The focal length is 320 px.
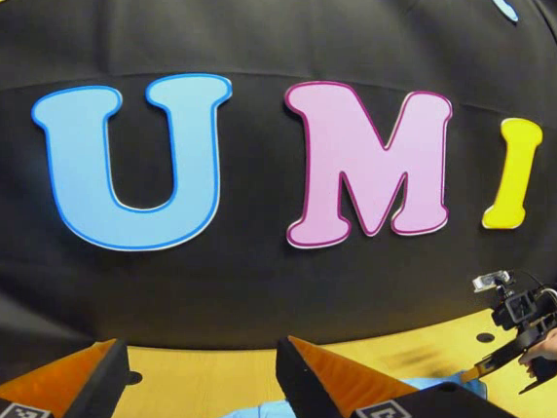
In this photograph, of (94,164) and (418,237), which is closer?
(94,164)

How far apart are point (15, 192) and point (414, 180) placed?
2.423 feet

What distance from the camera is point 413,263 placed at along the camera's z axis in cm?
63.4

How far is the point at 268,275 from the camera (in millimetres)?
562

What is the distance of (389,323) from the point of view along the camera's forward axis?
0.70 m

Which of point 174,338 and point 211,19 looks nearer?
point 211,19

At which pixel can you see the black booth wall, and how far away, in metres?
(202, 285), 0.542 metres

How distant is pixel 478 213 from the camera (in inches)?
25.41

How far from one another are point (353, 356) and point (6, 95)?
0.94 metres

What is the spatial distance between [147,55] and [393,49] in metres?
0.44

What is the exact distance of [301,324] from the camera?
633 mm

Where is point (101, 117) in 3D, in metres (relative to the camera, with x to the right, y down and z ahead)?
(-0.269, -0.165, 0.416)

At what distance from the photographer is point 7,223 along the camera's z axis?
1.389 feet

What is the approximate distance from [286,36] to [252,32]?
2.25 inches

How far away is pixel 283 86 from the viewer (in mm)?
471

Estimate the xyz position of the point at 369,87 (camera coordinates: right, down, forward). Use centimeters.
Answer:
(17.1, -23.7, 50.3)

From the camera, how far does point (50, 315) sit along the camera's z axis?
502mm

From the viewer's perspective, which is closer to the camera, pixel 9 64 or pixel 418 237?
pixel 9 64
